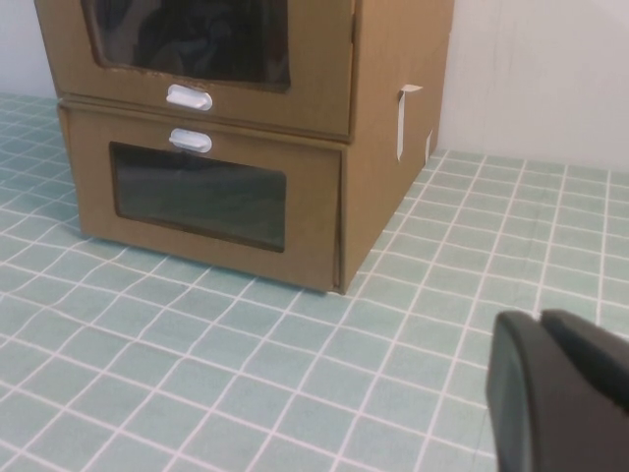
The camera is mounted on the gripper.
The pale wall at <531, 69> is how far from the camera?

~71.3cm

The spot at <75, 363> is how far from the camera?

~46.7cm

The spot at <600, 351> is how far from the camera?

~9.5cm

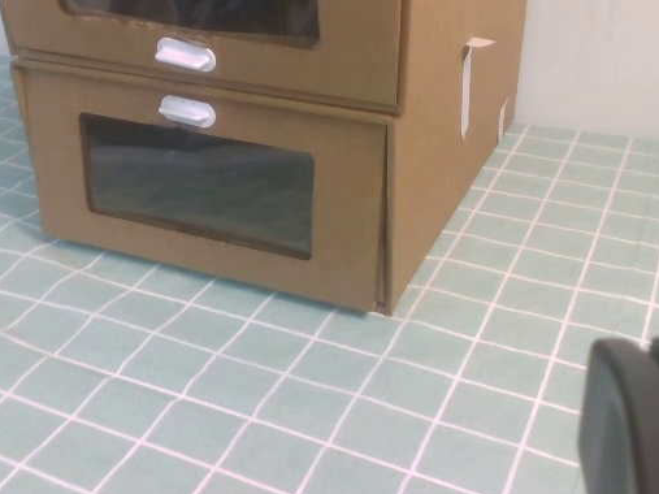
The pale wall at <650, 18> is how far from the camera?

~70.4cm

The spot at <459, 337> is how far from the camera?

~51.0cm

The spot at <44, 47> is how far from the camera?

~53.3cm

